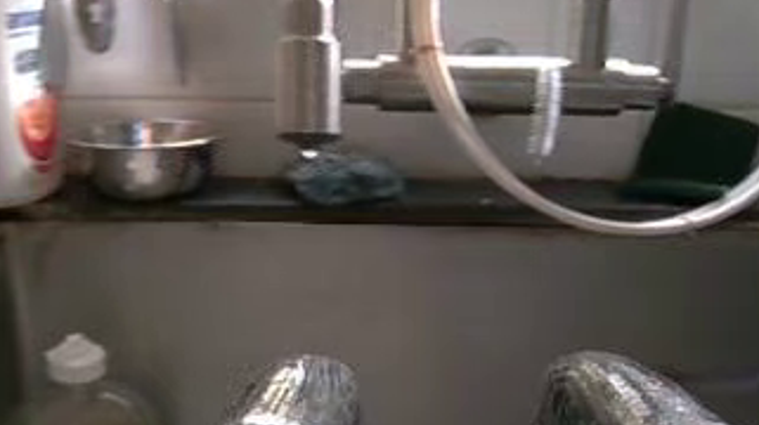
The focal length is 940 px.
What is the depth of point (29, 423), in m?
0.497
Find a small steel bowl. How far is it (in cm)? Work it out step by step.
Pixel: (138, 159)
Edge pixels: (91, 161), (211, 161)
Size in pixels = 211 − 91 = 120 px
Physical size ≈ 6.6 cm
Depth = focal length × physical size / size in pixels = 940 × 6.6 / 120 = 51.7 cm
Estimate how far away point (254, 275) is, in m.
0.535
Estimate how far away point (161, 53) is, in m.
0.542
